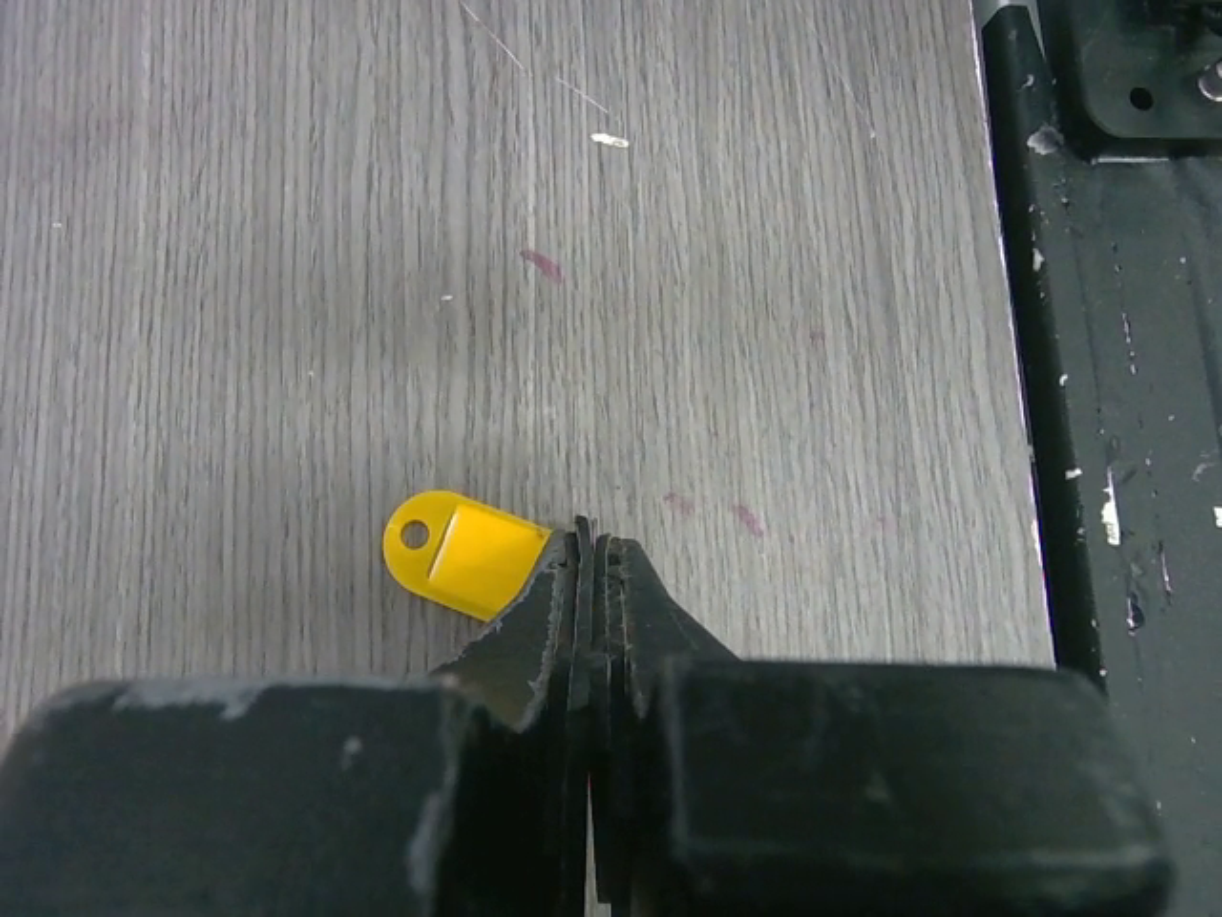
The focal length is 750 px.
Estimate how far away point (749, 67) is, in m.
0.18
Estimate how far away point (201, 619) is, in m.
0.15
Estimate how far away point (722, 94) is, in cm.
17.9
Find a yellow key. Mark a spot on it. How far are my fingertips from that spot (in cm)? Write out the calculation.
Where the fingertips would meet: pixel (596, 554), depth ≈ 14.9 cm
Yellow key: pixel (455, 553), depth ≈ 14.9 cm
Ahead = object depth − fingertip depth = 14.9 − 14.9 = 0.0 cm
Right of the fingertips ≈ -2.8 cm
Down from the fingertips ≈ 0.0 cm
Total distance = √(ahead² + right² + down²) = √(0.0² + (-2.8)² + 0.0²) = 2.8 cm
